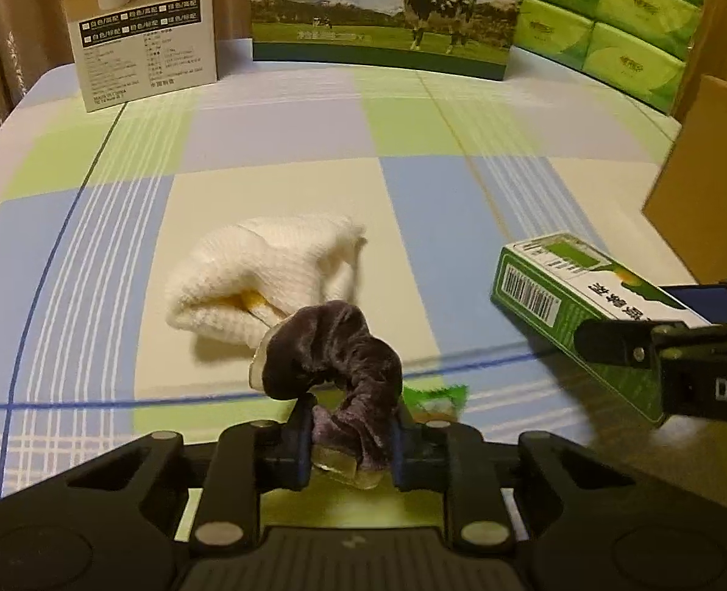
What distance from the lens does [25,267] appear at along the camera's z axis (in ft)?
0.73

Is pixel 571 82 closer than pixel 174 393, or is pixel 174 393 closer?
pixel 174 393

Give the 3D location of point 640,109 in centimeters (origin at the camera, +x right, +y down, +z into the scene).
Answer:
(34.9, -23.3, 46.3)

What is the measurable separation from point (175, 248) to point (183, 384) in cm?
8.9

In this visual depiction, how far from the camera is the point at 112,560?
0.05m

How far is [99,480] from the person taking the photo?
0.241 ft

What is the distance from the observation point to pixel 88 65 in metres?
0.31

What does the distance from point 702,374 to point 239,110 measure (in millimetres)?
362

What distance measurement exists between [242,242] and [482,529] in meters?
0.15

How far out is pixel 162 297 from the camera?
0.22 metres

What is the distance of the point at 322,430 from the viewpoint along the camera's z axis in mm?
126

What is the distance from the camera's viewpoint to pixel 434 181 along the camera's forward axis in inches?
12.04

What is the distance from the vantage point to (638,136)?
0.41 m

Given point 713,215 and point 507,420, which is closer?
point 507,420

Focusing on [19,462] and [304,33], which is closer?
[19,462]

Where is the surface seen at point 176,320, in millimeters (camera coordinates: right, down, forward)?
(-75, 10, 173)

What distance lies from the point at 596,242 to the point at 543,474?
25.1cm

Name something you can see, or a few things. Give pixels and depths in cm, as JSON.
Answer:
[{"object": "dark purple velvet scrunchie", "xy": [340, 350], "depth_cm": 14.3}, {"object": "cow", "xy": [431, 5], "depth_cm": 37.6}, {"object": "small product box", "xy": [145, 11], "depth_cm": 29.7}, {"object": "checked tablecloth", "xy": [268, 161], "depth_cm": 30.4}, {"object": "green wrapper", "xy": [439, 398], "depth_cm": 19.2}, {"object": "crumpled white knitted cloth", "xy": [268, 272], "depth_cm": 17.4}]
